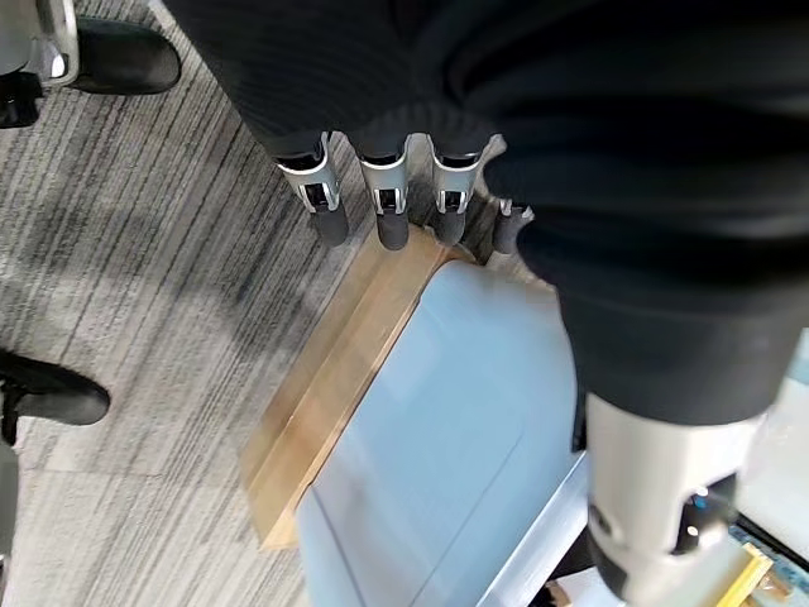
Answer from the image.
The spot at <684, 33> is 592mm above the floor.
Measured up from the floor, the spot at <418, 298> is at 203mm.
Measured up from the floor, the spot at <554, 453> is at 488mm.
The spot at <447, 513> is 435mm above the floor.
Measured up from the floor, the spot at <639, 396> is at 595mm.
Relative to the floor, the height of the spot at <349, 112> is 537mm.
